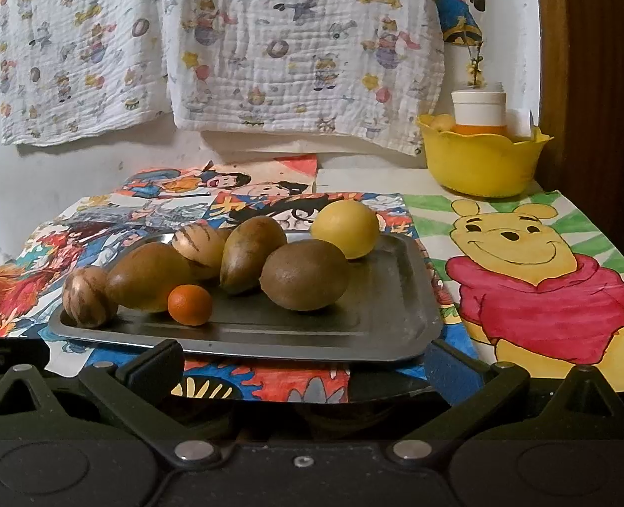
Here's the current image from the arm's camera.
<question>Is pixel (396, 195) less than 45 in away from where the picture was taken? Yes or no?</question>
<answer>Yes.</answer>
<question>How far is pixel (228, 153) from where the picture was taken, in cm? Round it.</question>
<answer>Approximately 66 cm.</answer>
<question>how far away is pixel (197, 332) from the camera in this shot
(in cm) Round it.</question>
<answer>Approximately 26 cm.</answer>
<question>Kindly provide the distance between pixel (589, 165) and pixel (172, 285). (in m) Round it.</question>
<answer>Approximately 0.60 m.</answer>
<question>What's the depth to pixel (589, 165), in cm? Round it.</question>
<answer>Approximately 46 cm.</answer>
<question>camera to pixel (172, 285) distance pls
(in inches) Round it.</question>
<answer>Approximately 10 in.</answer>
